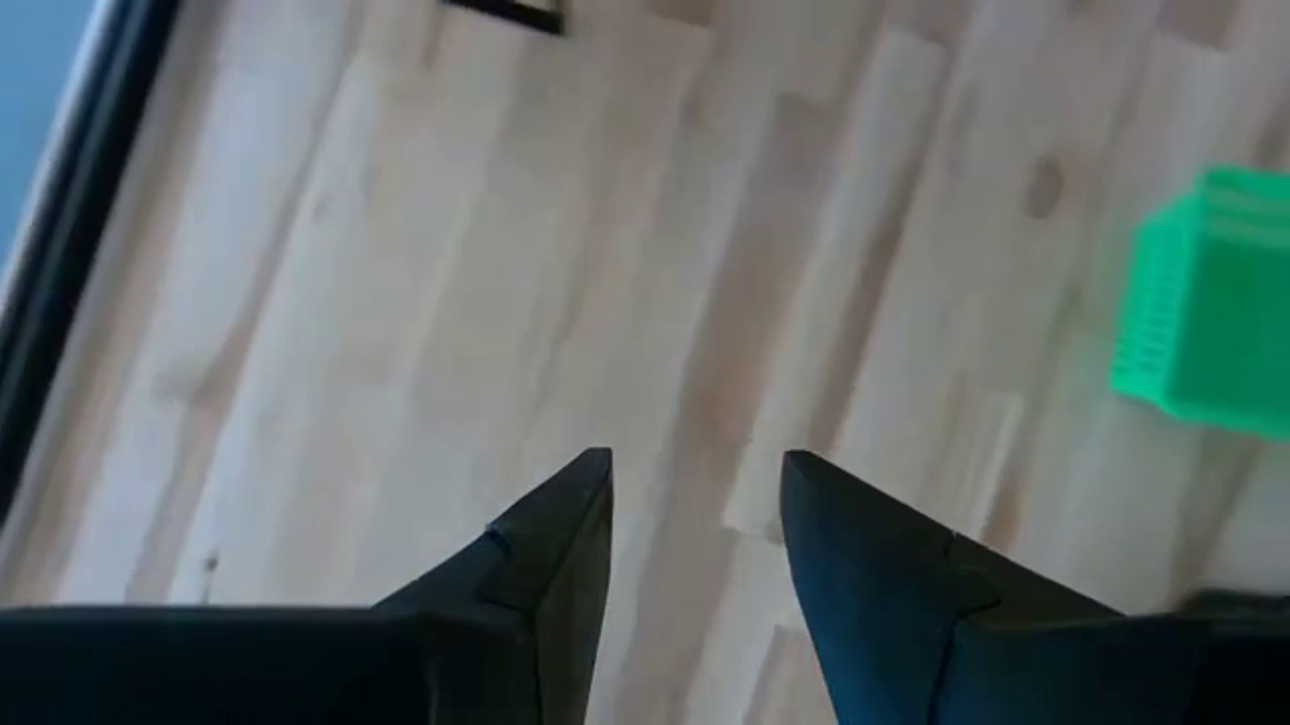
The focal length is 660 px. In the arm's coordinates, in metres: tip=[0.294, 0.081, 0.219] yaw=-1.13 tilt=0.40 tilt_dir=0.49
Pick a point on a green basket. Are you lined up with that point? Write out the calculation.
Green basket: pixel (1202, 345)
Where the gripper would land: (681, 427)
Error right in the image ≈ 0.275 m
Error up in the image ≈ 0.041 m
Image right, in the arm's axes = (cos(yaw), sin(yaw)) = (cos(-1.13), sin(-1.13)) = (0.427, -0.904)
Image up, in the arm's axes = (-sin(yaw), cos(yaw)) = (0.904, 0.427)
Move = error right * image right + error up * image up = 0.275 * (0.427, -0.904) + 0.041 * (0.904, 0.427) = (0.154, -0.231) m
Goal = tip + move = (0.294, 0.081) + (0.154, -0.231) = (0.448, -0.150) m
Distance to move = sqrt(0.154^2 + (-0.231)^2) = 0.278 m
Lined up (within 0.02 m)? 0.278 >= 0.02, so no
